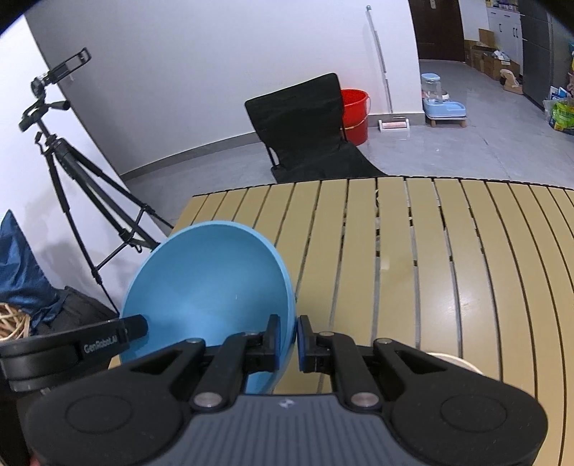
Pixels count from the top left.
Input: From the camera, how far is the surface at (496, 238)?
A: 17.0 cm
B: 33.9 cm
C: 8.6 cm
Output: B
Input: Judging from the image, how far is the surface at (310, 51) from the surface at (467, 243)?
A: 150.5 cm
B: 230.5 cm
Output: A
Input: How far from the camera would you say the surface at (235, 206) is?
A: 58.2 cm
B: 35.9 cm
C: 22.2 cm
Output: A
